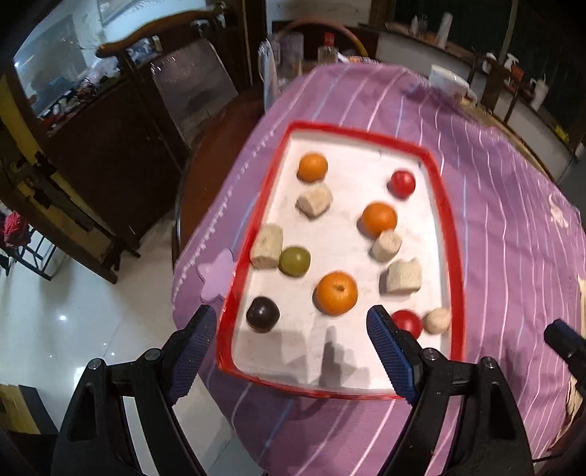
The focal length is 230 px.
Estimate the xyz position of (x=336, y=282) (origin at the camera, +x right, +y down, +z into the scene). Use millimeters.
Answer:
(34, 29, 172)

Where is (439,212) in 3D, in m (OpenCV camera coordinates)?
(0.177, -0.041, 0.227)

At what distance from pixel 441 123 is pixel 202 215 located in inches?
19.24

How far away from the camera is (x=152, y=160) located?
876mm

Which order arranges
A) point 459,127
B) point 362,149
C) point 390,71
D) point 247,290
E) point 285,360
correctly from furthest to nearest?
point 459,127 → point 390,71 → point 362,149 → point 247,290 → point 285,360

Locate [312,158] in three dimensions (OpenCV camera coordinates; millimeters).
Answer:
(23, -98, 239)

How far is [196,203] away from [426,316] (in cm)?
30.6

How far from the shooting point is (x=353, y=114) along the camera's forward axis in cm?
29.9

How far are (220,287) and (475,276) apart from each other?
293mm

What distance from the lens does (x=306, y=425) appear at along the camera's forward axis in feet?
0.476

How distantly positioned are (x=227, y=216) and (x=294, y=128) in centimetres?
15.2

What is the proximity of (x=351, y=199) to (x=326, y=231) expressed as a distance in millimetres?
54

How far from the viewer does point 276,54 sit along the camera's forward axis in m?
0.363

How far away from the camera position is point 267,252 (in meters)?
0.189

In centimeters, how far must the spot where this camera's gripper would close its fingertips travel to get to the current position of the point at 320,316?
6.8

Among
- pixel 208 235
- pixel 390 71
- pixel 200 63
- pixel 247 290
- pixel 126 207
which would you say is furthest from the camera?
pixel 126 207

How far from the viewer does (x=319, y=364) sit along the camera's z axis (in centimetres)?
17.0

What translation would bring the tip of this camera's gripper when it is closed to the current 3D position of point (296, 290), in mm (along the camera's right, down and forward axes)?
(4, 4, 69)

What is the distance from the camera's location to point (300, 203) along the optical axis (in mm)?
230

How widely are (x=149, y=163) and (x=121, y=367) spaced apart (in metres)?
1.113

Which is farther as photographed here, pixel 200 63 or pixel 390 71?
pixel 200 63

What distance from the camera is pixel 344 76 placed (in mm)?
312

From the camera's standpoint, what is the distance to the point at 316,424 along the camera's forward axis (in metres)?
0.145

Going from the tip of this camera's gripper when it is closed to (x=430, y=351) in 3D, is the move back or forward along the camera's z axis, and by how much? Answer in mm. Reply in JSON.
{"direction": "back", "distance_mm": 61}

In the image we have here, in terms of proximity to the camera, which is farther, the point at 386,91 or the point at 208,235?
the point at 386,91

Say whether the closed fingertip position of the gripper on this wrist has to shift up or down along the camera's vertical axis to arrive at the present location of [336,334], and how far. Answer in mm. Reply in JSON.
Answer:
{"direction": "down", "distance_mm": 41}

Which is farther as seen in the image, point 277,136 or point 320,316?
point 277,136
